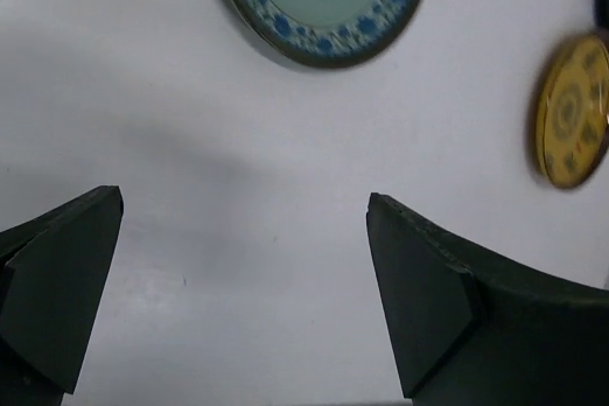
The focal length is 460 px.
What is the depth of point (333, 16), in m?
0.256
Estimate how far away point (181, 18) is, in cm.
21.2
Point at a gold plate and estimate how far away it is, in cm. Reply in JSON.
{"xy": [579, 105], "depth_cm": 43.4}
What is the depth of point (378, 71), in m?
0.286
